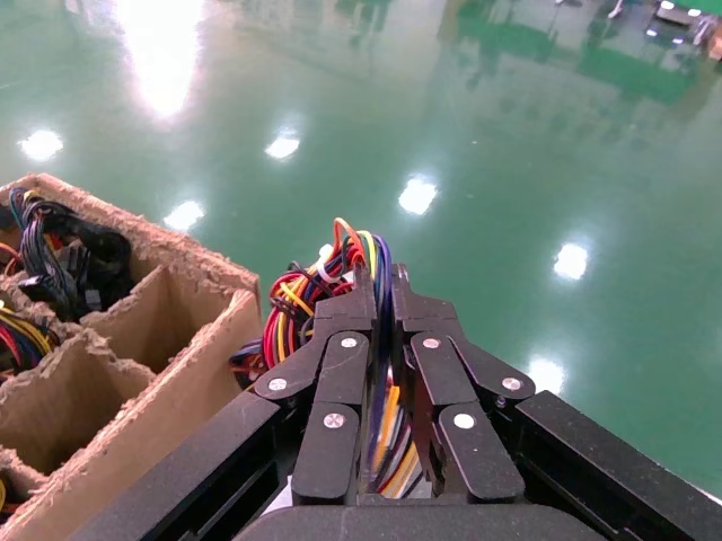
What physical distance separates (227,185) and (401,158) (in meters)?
0.916

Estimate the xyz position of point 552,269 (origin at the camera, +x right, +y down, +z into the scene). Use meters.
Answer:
(0.816, -0.002, 2.127)

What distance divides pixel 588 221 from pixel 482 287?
2.792 feet

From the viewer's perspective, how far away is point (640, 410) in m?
1.670

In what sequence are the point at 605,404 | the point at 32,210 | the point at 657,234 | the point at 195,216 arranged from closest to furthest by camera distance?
1. the point at 32,210
2. the point at 605,404
3. the point at 195,216
4. the point at 657,234

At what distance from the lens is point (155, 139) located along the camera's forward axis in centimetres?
236.1

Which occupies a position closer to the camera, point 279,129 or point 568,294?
point 568,294

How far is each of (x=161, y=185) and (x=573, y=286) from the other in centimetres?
180.8

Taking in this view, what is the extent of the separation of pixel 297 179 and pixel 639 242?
1660 millimetres

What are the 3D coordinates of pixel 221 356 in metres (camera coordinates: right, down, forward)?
(-0.107, 0.066, 0.373)

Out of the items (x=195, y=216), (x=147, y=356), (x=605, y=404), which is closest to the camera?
(x=147, y=356)

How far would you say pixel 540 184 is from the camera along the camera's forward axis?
2.612 metres

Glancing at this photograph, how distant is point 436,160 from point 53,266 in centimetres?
241.1

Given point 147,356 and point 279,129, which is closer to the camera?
point 147,356

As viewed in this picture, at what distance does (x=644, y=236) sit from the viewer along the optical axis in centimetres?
244.0

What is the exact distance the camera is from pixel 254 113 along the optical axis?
2.687m

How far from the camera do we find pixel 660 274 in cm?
223.2

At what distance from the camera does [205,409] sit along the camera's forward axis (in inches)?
14.62

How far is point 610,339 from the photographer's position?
1.886 metres

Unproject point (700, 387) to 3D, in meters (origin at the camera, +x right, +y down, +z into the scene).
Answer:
(1.218, 0.421, 1.787)

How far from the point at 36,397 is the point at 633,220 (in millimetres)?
2734

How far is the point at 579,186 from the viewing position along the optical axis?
2666 millimetres
